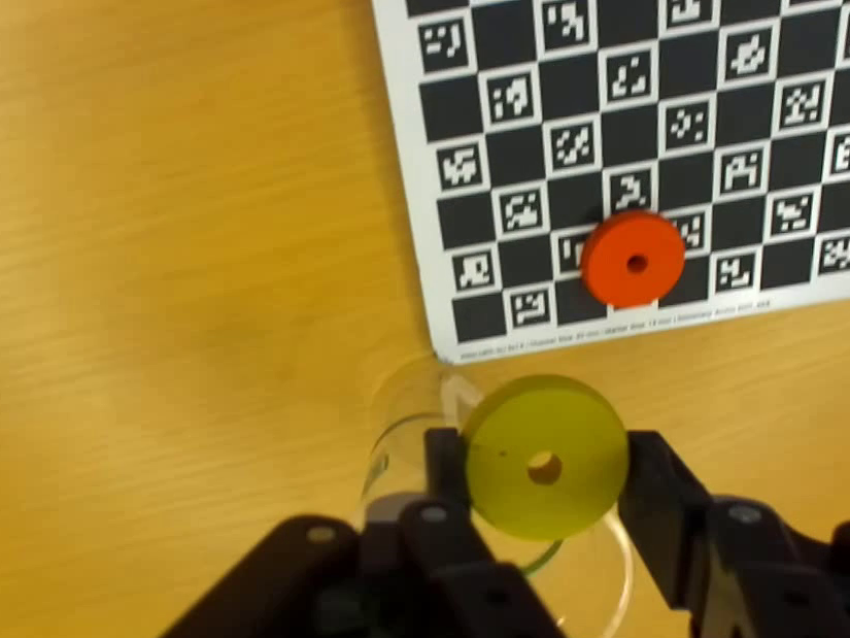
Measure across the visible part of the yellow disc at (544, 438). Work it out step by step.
Actual span ~ 3.8 cm
Edges: (538, 374), (555, 542)
Apparent span = sqrt((555 - 538)**2 + (542 - 374)**2) = 169 px
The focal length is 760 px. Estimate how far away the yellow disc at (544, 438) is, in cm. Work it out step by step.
Depth = focal length * actual span / apparent span = 760 * 3.8 / 169 = 17.1 cm
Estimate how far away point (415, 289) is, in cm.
29.5
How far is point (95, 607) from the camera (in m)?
0.359
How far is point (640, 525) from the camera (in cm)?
15.6
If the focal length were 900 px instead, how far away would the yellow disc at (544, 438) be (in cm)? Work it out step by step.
Depth = focal length * actual span / apparent span = 900 * 3.8 / 169 = 20.2 cm
